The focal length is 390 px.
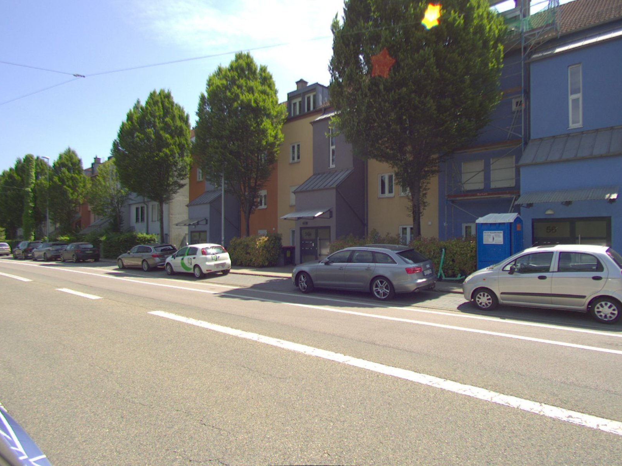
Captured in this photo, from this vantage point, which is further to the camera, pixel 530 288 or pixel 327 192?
pixel 327 192

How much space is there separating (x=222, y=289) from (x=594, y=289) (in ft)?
35.0

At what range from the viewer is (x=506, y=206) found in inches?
637

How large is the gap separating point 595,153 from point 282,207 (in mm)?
17198

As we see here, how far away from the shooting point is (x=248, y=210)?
23632 millimetres

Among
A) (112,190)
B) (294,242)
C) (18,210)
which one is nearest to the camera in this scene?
(294,242)

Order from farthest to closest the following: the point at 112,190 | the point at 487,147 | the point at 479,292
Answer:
the point at 112,190, the point at 487,147, the point at 479,292

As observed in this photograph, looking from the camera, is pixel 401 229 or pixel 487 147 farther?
pixel 401 229

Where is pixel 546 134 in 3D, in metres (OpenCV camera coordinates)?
(8.71, -3.53, 14.26)

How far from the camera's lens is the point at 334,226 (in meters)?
19.2

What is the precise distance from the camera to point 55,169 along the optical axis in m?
41.3

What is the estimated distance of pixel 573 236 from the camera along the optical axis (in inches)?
492

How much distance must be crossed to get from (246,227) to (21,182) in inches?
1456

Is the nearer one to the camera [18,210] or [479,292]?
[479,292]

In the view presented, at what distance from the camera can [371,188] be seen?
20.8m

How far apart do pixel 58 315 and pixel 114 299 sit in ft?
6.90

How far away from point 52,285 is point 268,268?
10048 mm

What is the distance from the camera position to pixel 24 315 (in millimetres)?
7820

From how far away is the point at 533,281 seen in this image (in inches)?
333

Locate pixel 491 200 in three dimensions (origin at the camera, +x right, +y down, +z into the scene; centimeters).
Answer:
(777, -137, 1660)

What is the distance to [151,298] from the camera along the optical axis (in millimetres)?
10222

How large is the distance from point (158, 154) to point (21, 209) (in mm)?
31967

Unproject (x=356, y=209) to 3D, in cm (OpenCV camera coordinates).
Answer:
(238, -122, 2042)
